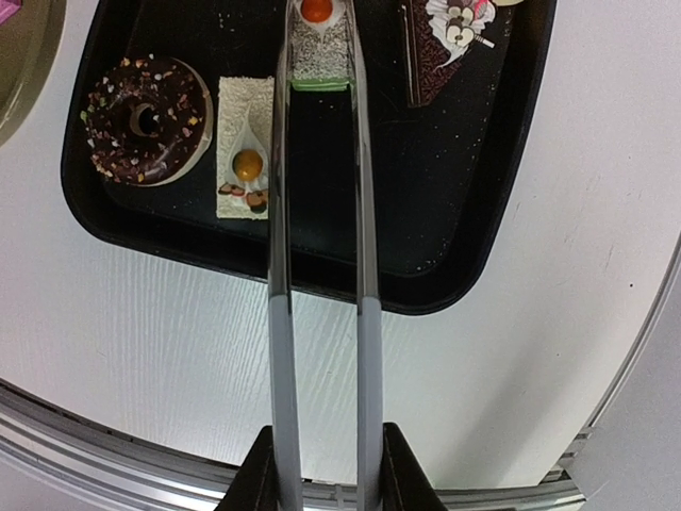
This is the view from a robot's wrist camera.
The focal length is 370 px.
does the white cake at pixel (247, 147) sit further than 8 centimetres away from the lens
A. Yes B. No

A.

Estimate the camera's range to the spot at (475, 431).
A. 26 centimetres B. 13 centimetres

A.

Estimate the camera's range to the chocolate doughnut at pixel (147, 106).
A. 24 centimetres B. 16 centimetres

B.

